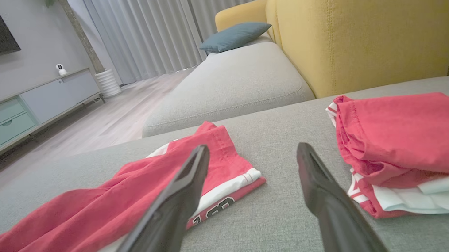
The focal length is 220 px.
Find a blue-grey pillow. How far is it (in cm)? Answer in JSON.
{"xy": [230, 39], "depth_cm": 161.9}
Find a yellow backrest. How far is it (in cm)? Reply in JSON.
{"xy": [361, 13], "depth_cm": 45.9}
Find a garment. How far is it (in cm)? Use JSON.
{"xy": [89, 216], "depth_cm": 20.8}
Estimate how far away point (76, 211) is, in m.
0.226
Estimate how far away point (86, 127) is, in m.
2.100
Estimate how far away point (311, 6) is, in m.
0.526
